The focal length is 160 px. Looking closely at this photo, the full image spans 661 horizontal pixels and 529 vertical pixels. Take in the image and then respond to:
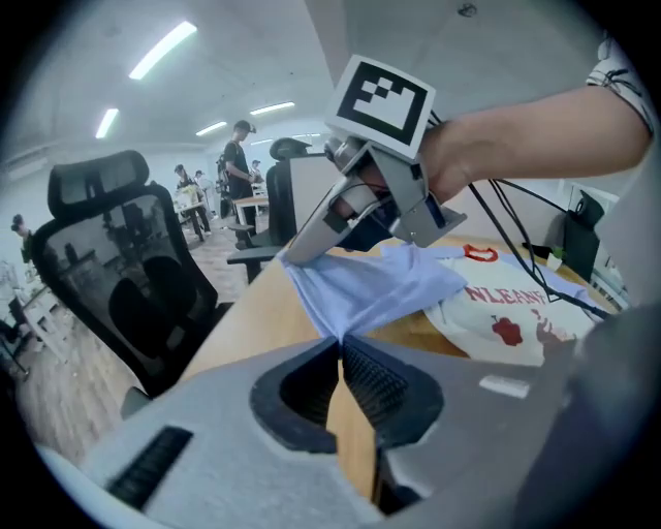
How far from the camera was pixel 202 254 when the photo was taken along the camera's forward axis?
2.088 metres

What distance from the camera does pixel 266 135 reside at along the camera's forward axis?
12.777 feet

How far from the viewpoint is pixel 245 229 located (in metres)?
0.987

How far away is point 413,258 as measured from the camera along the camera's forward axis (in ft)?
0.966

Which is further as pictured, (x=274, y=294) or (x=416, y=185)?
(x=274, y=294)

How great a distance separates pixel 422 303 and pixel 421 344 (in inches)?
2.42

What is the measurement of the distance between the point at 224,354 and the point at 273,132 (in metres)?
5.858

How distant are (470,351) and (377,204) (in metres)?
0.186

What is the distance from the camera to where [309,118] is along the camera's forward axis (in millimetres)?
3650

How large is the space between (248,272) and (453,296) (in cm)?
66.2

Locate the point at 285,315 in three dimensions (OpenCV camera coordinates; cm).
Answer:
(-6.9, 7.3, 20.0)

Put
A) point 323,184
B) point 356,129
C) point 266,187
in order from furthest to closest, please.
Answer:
point 266,187
point 323,184
point 356,129

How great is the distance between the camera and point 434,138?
100 millimetres

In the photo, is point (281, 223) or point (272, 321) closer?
point (272, 321)

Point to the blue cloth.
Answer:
[362,289]

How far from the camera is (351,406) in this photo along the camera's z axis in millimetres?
107

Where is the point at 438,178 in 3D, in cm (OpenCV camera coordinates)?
(9.4, -7.7, 11.8)

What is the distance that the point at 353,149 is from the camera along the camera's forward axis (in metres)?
0.101
